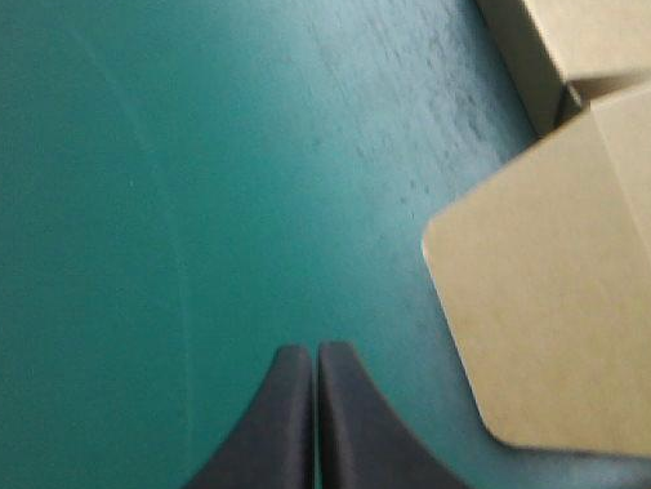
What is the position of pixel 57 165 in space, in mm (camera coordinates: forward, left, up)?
(482, 205, 60)

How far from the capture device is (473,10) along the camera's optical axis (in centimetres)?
42.7

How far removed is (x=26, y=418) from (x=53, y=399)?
0.073 feet

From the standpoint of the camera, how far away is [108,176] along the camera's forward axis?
467 mm

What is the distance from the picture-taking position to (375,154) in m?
0.415

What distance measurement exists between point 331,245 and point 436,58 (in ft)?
0.472

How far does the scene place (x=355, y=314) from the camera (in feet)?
1.274

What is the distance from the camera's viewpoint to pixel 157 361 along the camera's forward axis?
16.27 inches

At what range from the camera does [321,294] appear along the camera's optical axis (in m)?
0.397

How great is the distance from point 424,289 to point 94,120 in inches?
11.27

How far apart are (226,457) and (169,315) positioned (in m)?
0.353

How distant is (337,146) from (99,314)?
7.79 inches

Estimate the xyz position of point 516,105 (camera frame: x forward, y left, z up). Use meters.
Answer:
(0.400, -0.119, 0.087)

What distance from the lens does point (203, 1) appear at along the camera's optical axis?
49.2cm

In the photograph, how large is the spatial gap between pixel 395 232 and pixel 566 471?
158 mm

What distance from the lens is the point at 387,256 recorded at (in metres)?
0.393

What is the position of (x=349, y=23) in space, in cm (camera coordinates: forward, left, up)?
(45.0, -1.7, 15.7)

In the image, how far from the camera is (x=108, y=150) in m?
0.474
